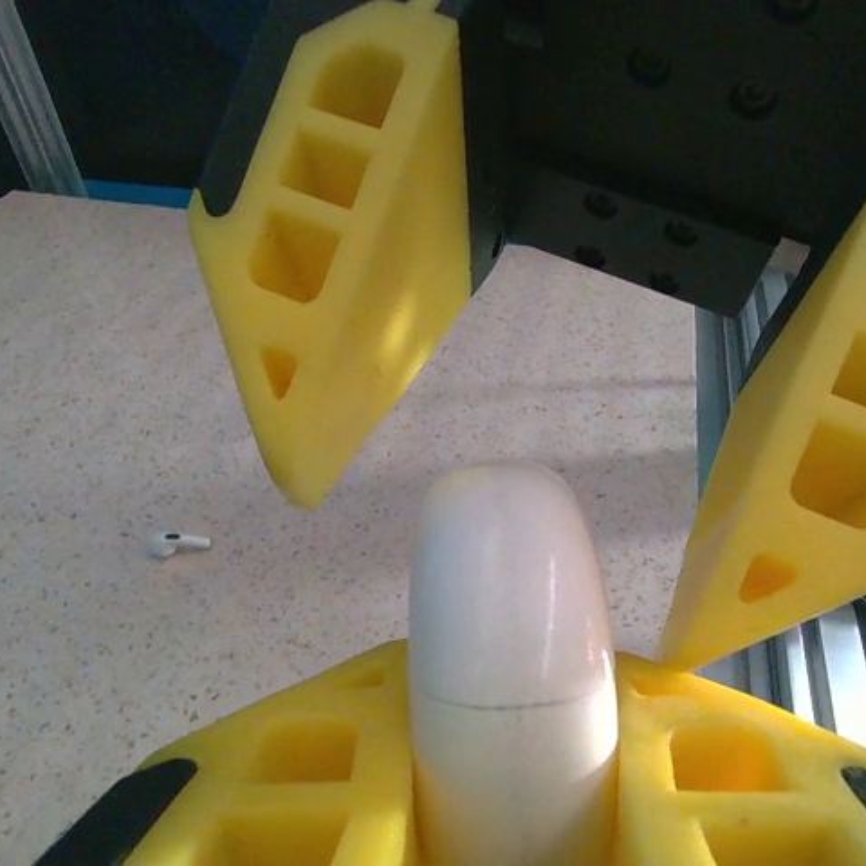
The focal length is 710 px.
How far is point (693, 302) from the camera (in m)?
0.145
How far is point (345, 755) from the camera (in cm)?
6.9
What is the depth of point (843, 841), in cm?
5.3
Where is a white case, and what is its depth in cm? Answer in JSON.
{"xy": [511, 670], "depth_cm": 5.9}
